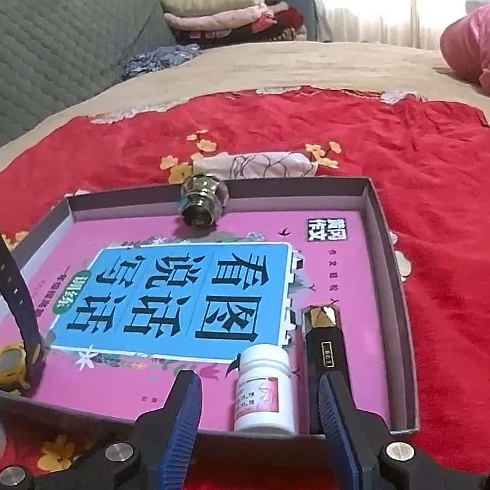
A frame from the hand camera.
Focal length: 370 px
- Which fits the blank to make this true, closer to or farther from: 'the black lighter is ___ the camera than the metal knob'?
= closer to
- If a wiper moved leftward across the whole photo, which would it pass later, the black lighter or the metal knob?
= the metal knob
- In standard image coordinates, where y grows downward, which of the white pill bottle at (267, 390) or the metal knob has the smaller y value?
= the metal knob
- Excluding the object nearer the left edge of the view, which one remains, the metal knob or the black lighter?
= the black lighter
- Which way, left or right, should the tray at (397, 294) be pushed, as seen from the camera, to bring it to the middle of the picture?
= left
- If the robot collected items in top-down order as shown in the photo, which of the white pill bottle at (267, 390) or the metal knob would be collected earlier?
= the metal knob
